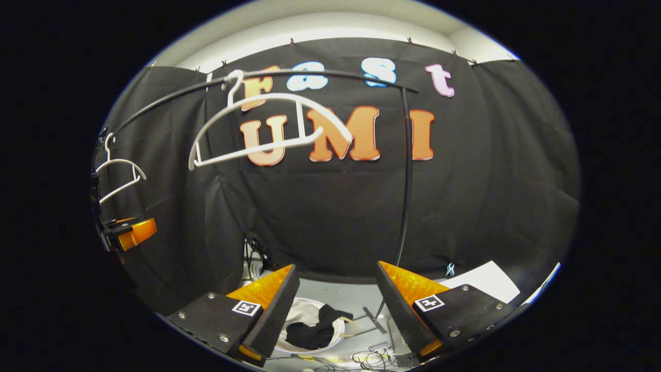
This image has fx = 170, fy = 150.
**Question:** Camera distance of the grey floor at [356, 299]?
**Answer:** About 107.8 cm.

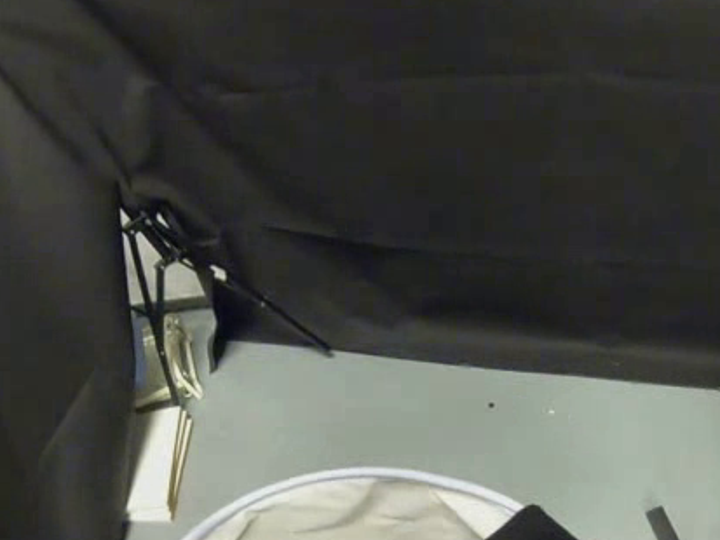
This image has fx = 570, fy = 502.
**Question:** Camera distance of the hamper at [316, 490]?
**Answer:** About 50.4 cm.

